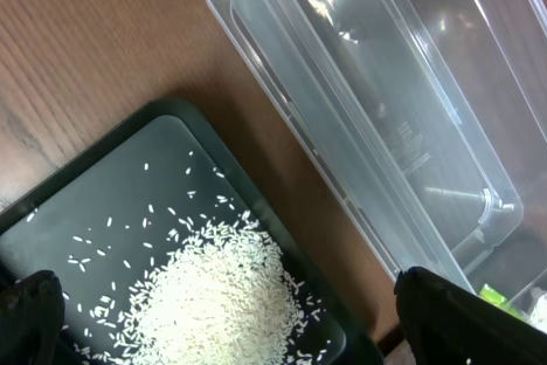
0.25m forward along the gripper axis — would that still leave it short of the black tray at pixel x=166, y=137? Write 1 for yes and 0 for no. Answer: 0
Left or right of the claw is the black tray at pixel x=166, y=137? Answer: Left.
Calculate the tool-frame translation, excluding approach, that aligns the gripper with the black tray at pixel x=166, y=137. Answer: Left: 0.044m, down: 0.038m.
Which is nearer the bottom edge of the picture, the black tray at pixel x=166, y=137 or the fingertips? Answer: The fingertips.
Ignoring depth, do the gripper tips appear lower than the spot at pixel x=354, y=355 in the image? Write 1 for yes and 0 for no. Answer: 0.
